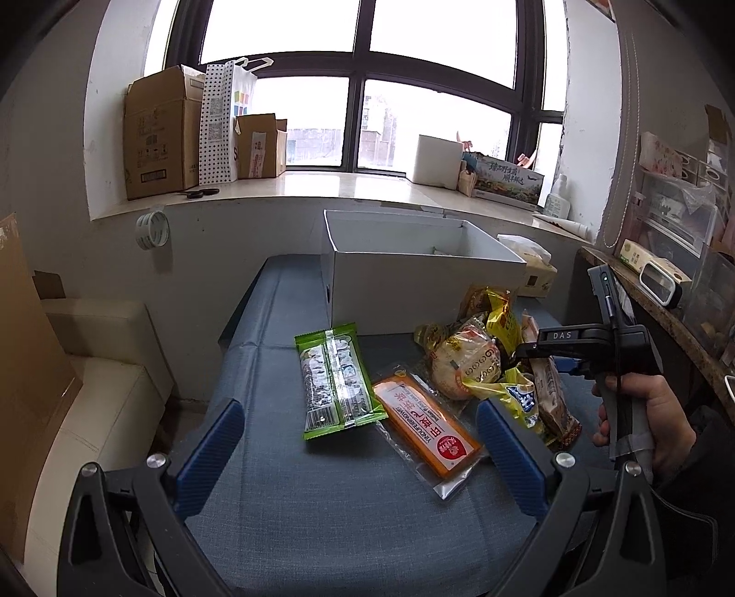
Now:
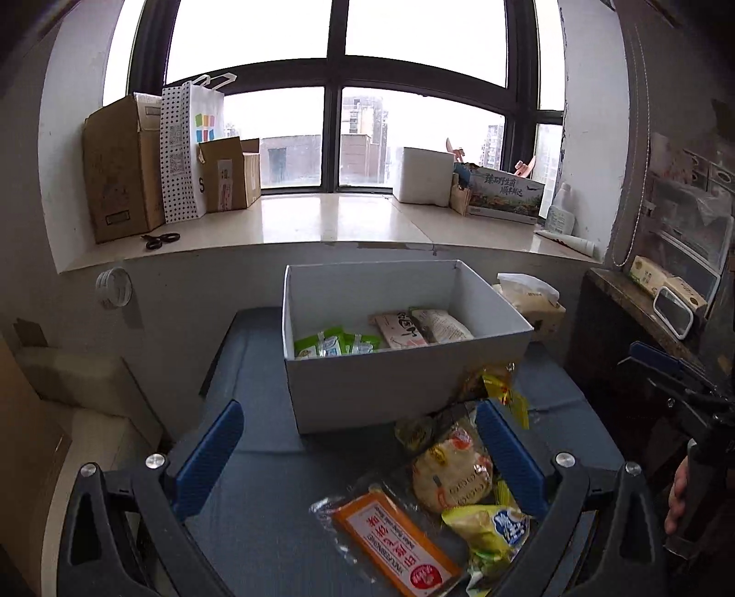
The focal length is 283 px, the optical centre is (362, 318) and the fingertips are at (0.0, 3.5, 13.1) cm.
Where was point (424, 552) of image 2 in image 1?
[447, 425]
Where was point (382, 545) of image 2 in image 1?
[410, 416]
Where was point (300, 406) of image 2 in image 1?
[338, 301]
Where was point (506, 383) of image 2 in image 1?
[505, 299]
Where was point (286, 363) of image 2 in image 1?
[335, 254]
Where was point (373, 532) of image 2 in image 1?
[401, 405]
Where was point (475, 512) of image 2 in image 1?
[489, 383]
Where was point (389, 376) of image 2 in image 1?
[413, 279]
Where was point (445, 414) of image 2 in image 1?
[456, 324]
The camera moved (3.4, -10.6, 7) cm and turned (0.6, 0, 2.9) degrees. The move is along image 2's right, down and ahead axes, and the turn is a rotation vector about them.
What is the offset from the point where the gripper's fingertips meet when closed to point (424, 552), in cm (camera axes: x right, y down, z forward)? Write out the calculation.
Match in image 1: (447, 425)
Lens distortion: too large to triangulate
Depth by eye ≈ 18.4 cm
Right of the camera ≈ 5.6 cm
Down from the camera ≈ 20.9 cm
Offset = (right, down, depth) - fingertips = (5.6, 20.9, 18.4) - (0.0, 3.5, 13.1) = (5.6, 17.4, 5.3) cm
Between the fingers? no
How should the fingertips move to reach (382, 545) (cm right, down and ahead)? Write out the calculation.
Match in image 1: (410, 416)
Lens distortion: too large to triangulate
Depth by eye ≈ 19.1 cm
Right of the camera ≈ 1.9 cm
Down from the camera ≈ 20.2 cm
Offset = (right, down, depth) - fingertips = (1.9, 20.2, 19.1) - (0.0, 3.5, 13.1) = (1.9, 16.7, 6.0) cm
Between the fingers? no
